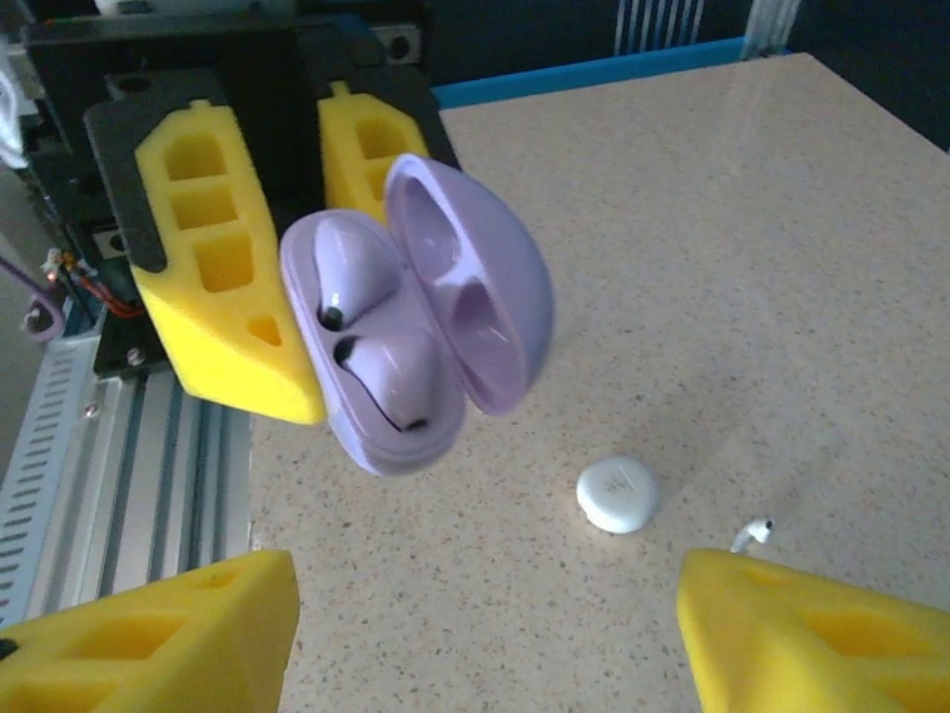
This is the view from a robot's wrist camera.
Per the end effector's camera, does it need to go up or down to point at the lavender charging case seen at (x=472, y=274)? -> Up
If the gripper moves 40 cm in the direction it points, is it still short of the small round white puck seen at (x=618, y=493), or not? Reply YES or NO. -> NO
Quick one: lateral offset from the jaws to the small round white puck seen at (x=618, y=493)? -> 8.3 cm to the right
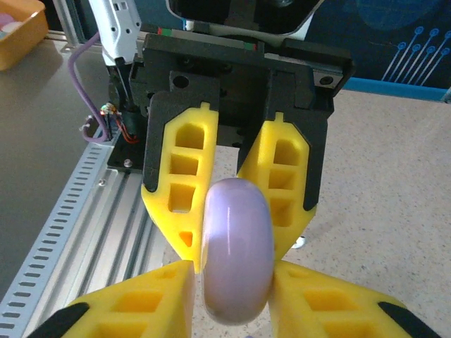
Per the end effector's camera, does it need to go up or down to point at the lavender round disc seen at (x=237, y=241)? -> Up
